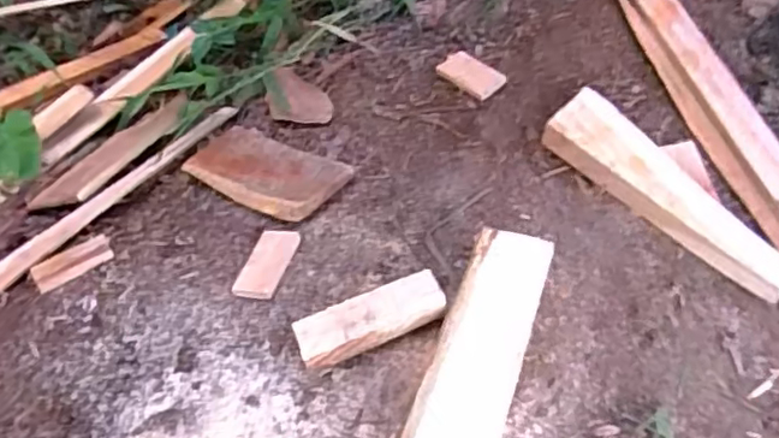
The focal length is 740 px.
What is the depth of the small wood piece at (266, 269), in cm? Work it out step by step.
Edge pixels: (284, 231), (248, 298)
Real size ≈ 6.7 cm
Size in the image = √((284 - 248)² + (298 - 231)²) = 76 px
Depth = focal length · real size / size in the image = 740 · 6.7 / 76 = 65.2 cm
